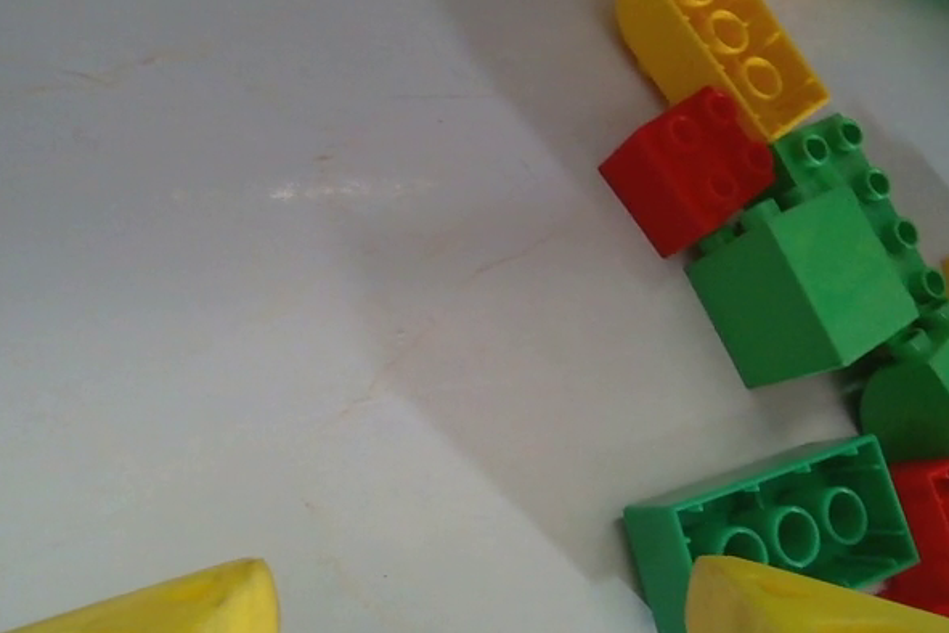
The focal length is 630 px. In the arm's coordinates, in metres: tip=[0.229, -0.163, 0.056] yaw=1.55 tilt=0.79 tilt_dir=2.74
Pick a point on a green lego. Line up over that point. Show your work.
Green lego: pixel (814, 510)
Going straight down, the gripper lands at: (408, 573)
Gap right in the image ≈ 0.093 m
Gap up in the image ≈ 0.012 m
Image right, in the arm's axes = (cos(yaw), sin(yaw)) = (cos(1.55), sin(1.55)) = (0.021, 1.000)
Image up, in the arm's axes = (-sin(yaw), cos(yaw)) = (-1.000, 0.021)
Move = gap right × image right + gap up × image up = 0.093 × (0.021, 1.000) + 0.012 × (-1.000, 0.021) = (-0.010, 0.093) m
Goal = tip + move = (0.229, -0.163) + (-0.010, 0.093) = (0.219, -0.070) m
Distance to move = √((-0.010)² + 0.093²) = 0.094 m
Lined up before the move (within 0.02 m)? 0.094 ≥ 0.02, so no
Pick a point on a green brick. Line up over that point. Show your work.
Green brick: pixel (922, 404)
Going straight down, the gripper lands at: (408, 573)
Gap right in the image ≈ 0.129 m
Gap up in the image ≈ 0.039 m
Image right, in the arm's axes = (cos(yaw), sin(yaw)) = (cos(1.55), sin(1.55)) = (0.021, 1.000)
Image up, in the arm's axes = (-sin(yaw), cos(yaw)) = (-1.000, 0.021)
Move = gap right × image right + gap up × image up = 0.129 × (0.021, 1.000) + 0.039 × (-1.000, 0.021) = (-0.036, 0.130) m
Goal = tip + move = (0.229, -0.163) + (-0.036, 0.130) = (0.193, -0.033) m
Distance to move = √((-0.036)² + 0.130²) = 0.135 m
Lined up before the move (within 0.02 m)? 0.135 ≥ 0.02, so no
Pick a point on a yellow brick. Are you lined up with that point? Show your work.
Yellow brick: pixel (697, 28)
Going straight down, the gripper lands at: (408, 573)
Gap right in the image ≈ 0.073 m
Gap up in the image ≈ 0.142 m
Image right, in the arm's axes = (cos(yaw), sin(yaw)) = (cos(1.55), sin(1.55)) = (0.021, 1.000)
Image up, in the arm's axes = (-sin(yaw), cos(yaw)) = (-1.000, 0.021)
Move = gap right × image right + gap up × image up = 0.073 × (0.021, 1.000) + 0.142 × (-1.000, 0.021) = (-0.140, 0.076) m
Goal = tip + move = (0.229, -0.163) + (-0.140, 0.076) = (0.089, -0.087) m
Distance to move = √((-0.140)² + 0.076²) = 0.159 m
Lined up (within 0.02 m)? 0.159 ≥ 0.02, so no
